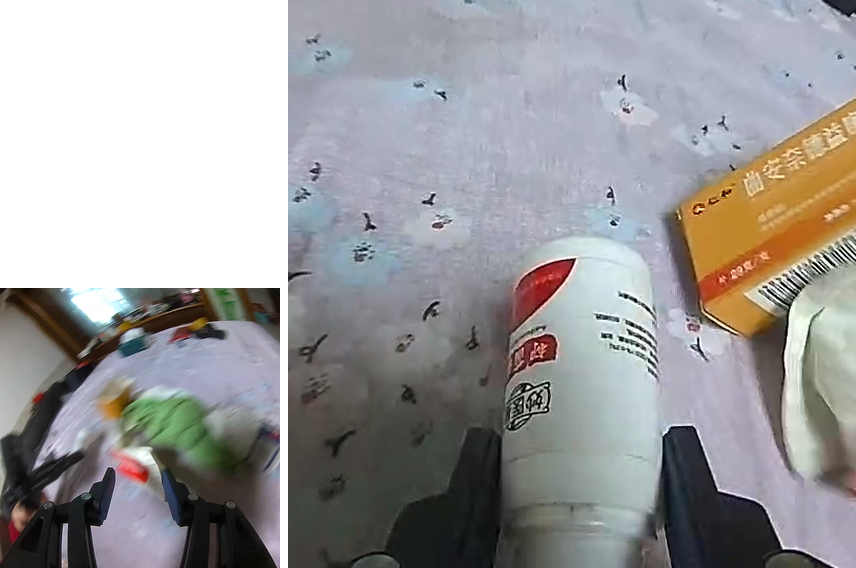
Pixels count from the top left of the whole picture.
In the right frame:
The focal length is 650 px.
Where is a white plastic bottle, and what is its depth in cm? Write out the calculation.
Position in the image: (583, 390)
Opposite edges: (502, 498), (658, 498)
Span in the image = 658 - 502 = 156 px
Actual span ~ 2.6 cm
Depth = focal length * actual span / span in the image = 650 * 2.6 / 156 = 10.8 cm
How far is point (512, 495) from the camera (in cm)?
10.4
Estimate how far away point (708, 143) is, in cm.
27.3
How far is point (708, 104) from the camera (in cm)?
29.5
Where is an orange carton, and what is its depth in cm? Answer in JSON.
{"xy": [840, 191], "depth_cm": 17.4}
